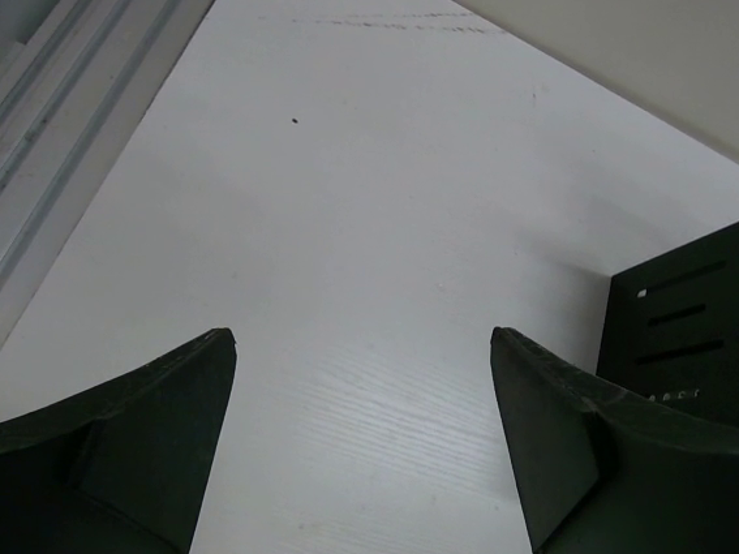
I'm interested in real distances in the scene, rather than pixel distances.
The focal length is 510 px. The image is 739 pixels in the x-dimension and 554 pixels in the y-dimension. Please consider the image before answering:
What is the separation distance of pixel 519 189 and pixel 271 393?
0.908 feet

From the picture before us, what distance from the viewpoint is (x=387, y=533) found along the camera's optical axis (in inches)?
12.73

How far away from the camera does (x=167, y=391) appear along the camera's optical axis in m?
0.104

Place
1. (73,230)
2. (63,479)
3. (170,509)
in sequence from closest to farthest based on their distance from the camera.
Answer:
1. (63,479)
2. (170,509)
3. (73,230)

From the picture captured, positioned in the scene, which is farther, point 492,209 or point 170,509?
point 492,209

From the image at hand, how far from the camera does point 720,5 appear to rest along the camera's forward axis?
0.436 meters

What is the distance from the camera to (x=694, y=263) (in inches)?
14.42

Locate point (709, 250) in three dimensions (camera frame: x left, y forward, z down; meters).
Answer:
(-0.244, 0.358, -0.019)

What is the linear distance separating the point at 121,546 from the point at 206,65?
377 mm

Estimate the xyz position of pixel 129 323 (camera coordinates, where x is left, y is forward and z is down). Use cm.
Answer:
(14.8, 31.6, 2.9)

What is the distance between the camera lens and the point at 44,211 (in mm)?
333

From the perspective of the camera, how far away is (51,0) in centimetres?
47.6

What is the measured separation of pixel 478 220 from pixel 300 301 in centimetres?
16.9

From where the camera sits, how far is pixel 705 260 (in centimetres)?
35.7

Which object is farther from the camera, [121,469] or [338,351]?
[338,351]

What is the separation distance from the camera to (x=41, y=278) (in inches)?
12.38

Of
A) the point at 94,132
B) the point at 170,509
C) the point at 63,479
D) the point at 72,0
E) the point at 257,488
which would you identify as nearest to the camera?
the point at 63,479

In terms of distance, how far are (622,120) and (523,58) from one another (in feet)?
0.412

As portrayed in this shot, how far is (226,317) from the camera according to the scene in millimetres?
335

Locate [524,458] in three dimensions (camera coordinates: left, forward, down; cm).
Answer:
(-3.5, 11.4, 4.1)

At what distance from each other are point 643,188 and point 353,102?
1.000ft

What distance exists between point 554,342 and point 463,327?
8.4cm

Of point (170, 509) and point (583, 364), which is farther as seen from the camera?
point (583, 364)
